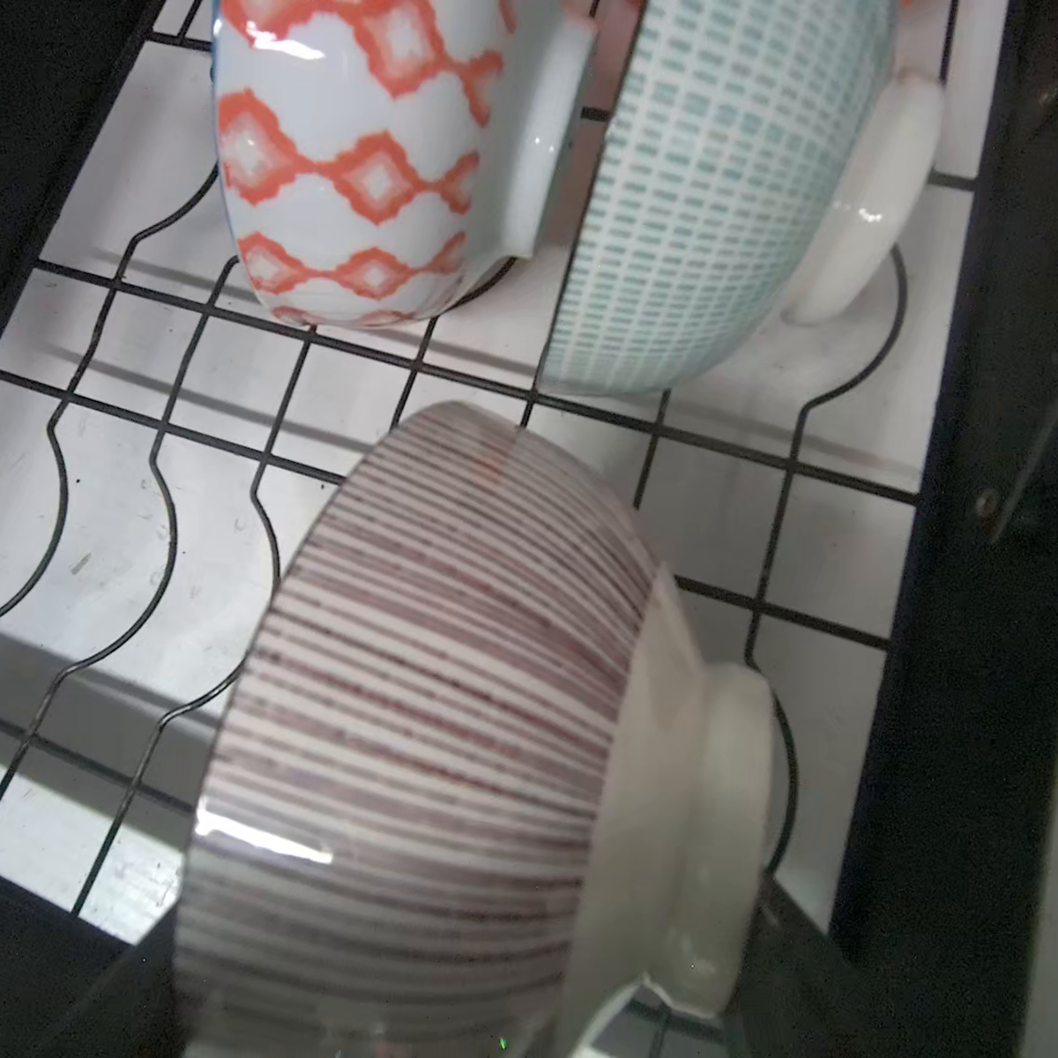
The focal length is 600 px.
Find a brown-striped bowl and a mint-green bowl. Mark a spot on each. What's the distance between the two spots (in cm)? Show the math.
Brown-striped bowl: at (429, 697), depth ≈ 6.1 cm
Mint-green bowl: at (696, 230), depth ≈ 9.8 cm
Difference across the image ≈ 7.4 cm
Depth difference = 9.8 - 6.1 = 3.7 cm
Total distance = sqrt(difference across the image^2 + depth difference^2) = sqrt(7.4^2 + 3.7^2) = 8.3 cm
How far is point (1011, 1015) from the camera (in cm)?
8.9
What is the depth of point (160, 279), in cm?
19.1
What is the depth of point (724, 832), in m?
0.069
